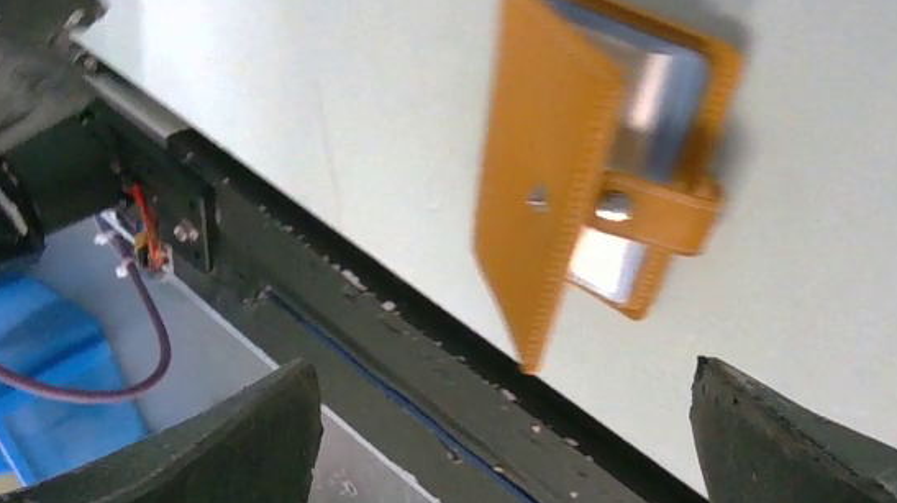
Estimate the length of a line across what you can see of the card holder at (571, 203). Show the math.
Actual size ≈ 7.8 cm
Edges: (483, 164), (721, 192)
Size in the image = √((721 − 483)² + (192 − 164)²) = 240 px
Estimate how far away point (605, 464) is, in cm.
31.9
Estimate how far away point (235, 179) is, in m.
0.390
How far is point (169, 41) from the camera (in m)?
0.360
